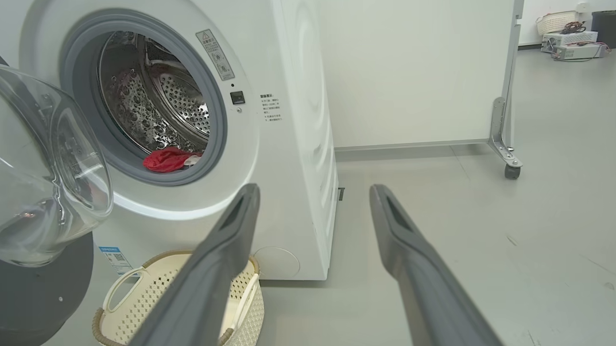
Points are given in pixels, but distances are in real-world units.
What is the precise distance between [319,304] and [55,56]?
70.1 cm

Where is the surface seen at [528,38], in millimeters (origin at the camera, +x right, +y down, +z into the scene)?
(1870, -1141, 2438)

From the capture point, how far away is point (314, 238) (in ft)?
1.93

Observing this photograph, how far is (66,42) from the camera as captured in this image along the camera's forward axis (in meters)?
0.47

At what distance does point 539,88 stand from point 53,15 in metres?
2.17

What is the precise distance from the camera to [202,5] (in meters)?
0.40

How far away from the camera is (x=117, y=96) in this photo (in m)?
0.62

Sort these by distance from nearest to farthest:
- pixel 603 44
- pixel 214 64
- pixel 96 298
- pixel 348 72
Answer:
1. pixel 214 64
2. pixel 96 298
3. pixel 348 72
4. pixel 603 44

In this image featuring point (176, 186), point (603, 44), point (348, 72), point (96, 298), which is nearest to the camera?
point (176, 186)

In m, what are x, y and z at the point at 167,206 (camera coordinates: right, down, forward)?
(-0.304, 0.074, 0.610)

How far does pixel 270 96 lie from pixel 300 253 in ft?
1.13

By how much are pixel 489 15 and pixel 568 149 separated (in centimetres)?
61.7

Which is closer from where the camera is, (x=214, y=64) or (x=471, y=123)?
(x=214, y=64)

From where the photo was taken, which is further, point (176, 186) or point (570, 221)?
point (570, 221)

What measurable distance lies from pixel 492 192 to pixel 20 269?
3.579 ft

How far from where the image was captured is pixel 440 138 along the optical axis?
107.3cm

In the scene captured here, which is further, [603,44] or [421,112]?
[603,44]

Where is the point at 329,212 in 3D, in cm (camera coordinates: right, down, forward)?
(5.8, 10.7, 76.7)

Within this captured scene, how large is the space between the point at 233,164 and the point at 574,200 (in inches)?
37.52

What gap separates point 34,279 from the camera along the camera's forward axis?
0.32 metres

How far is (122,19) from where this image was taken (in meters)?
0.43

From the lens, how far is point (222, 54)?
44.3 cm

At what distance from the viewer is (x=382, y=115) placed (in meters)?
1.05
